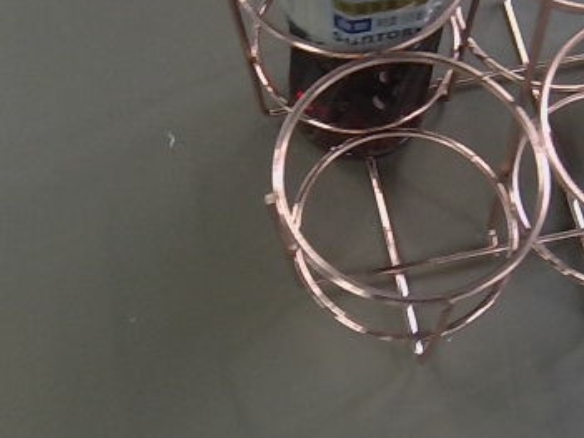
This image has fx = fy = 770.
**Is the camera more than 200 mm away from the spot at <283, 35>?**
Yep.

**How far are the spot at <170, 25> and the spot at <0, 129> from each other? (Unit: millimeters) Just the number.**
96

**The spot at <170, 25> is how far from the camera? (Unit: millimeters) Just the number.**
401

